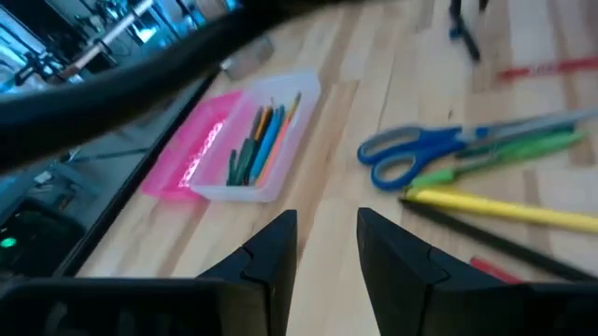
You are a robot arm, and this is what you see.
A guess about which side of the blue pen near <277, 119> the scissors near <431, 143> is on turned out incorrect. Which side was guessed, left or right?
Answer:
left
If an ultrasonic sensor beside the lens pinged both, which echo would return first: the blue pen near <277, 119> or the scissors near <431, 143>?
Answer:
the scissors
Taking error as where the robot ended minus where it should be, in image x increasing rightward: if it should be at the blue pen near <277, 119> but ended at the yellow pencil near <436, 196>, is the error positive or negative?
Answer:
positive
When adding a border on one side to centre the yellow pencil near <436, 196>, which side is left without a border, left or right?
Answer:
left
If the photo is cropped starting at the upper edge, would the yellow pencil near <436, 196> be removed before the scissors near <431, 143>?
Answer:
no
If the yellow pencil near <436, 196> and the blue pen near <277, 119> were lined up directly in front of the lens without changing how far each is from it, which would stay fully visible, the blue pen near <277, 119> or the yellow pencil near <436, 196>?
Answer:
the yellow pencil
